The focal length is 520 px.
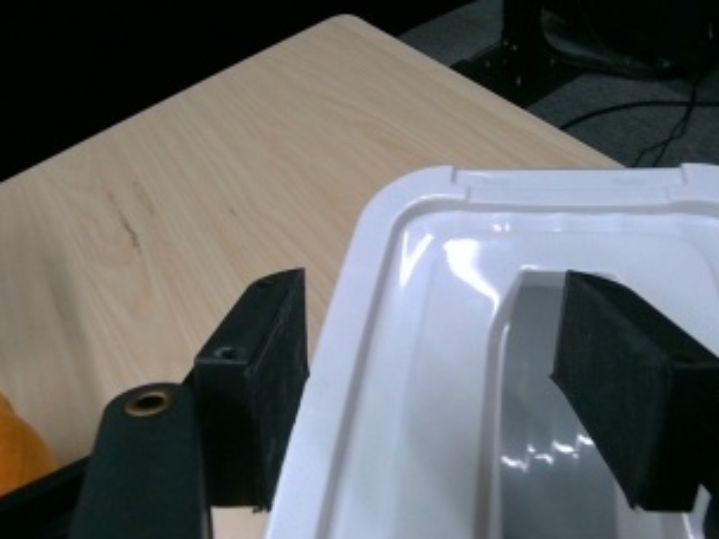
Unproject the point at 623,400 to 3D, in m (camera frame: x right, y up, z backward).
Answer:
(0.040, -0.020, -0.076)

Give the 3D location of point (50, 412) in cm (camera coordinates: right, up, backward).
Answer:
(-20.7, -9.6, -35.4)

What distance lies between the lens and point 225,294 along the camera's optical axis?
38.8 cm

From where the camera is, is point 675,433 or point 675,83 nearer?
point 675,433

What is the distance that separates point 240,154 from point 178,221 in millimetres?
90

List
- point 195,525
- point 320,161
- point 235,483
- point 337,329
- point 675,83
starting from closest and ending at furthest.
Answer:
point 195,525
point 235,483
point 337,329
point 320,161
point 675,83

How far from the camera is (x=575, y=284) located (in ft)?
0.305

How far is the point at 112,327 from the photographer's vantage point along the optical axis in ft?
1.279

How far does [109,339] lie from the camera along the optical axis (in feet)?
1.257

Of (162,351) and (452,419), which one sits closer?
(452,419)

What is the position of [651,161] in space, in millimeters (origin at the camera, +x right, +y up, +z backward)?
(780, 288, -1331)

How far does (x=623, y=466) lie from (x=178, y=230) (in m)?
0.419

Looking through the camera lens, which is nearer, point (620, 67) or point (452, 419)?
point (452, 419)

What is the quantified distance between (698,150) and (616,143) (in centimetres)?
20.9

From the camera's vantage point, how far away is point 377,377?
0.574ft

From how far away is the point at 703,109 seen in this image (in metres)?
1.420

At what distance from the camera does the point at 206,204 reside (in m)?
0.457

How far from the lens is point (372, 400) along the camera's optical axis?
0.556ft

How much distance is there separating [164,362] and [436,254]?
0.238 meters

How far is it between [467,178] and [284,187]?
0.848 feet

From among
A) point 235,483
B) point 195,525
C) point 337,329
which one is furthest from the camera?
point 337,329

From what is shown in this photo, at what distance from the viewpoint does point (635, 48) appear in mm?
1513

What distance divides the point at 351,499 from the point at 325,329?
5.8 centimetres
